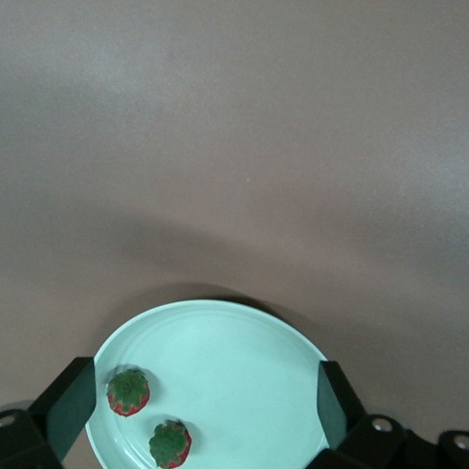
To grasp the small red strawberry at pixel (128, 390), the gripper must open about 29mm.
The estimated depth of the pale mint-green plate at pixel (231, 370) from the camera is 286mm.
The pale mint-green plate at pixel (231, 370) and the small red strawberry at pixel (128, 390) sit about 77mm from each other.
